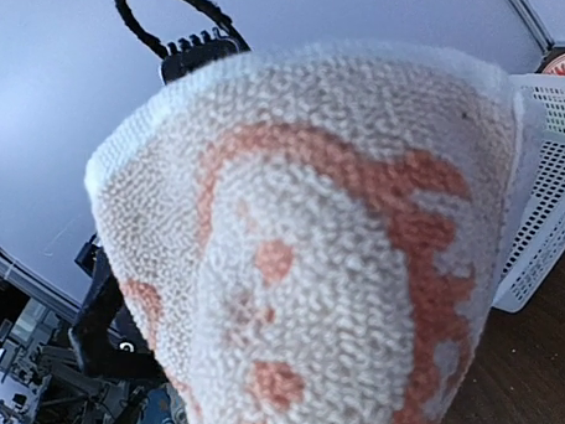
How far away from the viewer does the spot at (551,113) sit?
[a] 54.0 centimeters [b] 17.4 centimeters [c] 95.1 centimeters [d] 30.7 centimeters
a

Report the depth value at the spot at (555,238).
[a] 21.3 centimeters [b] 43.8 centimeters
b

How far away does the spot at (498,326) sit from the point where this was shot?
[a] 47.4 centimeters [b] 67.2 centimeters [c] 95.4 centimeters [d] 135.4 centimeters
a

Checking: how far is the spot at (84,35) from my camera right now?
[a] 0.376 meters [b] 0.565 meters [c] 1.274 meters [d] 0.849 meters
b

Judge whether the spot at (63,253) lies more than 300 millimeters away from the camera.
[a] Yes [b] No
a

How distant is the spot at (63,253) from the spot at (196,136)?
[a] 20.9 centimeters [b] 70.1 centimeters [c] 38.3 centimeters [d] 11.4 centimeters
b

